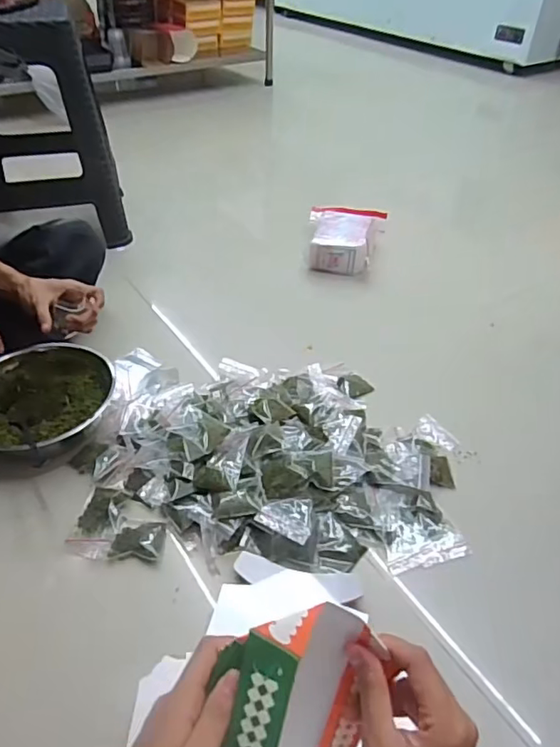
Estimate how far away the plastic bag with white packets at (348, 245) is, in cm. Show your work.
Edges: (309, 217), (387, 217)
Real span ≈ 19.0 cm
Span in the image = 387 − 309 = 78 px
Focal length ≈ 540 px
Depth = focal length × real span ÷ span in the image = 540 × 19.0 ÷ 78 = 131.5 cm
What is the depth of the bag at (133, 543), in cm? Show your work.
Edges: (111, 544), (165, 543)
Real span ≈ 7.1 cm
Span in the image = √((165 − 111)² + (544 − 543)²) = 54 px
Depth = focal length × real span ÷ span in the image = 540 × 7.1 ÷ 54 = 71.0 cm
